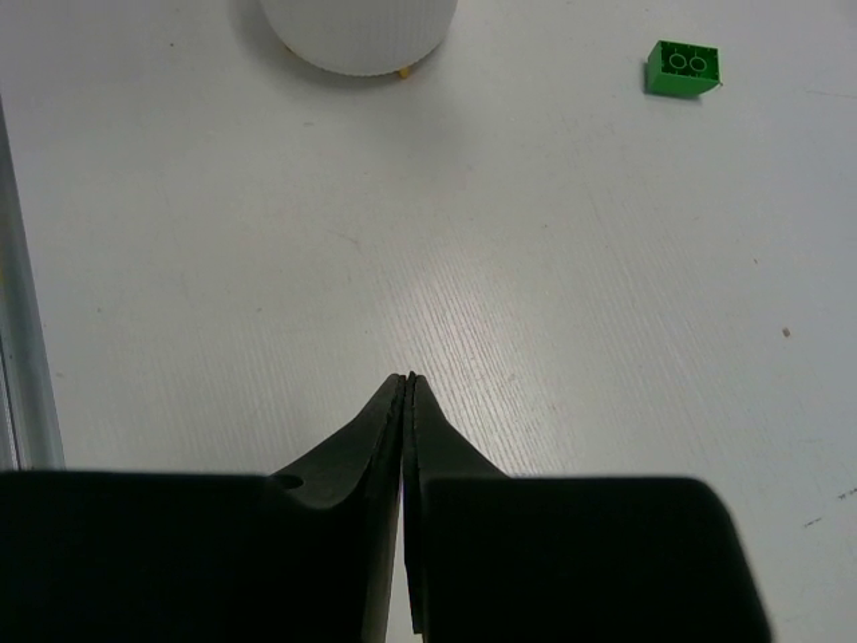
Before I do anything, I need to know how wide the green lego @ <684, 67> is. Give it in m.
0.039 metres.
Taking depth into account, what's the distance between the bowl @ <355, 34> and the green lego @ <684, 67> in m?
0.255 metres.
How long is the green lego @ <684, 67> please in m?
0.057 metres.
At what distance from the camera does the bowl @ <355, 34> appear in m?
0.336 metres.
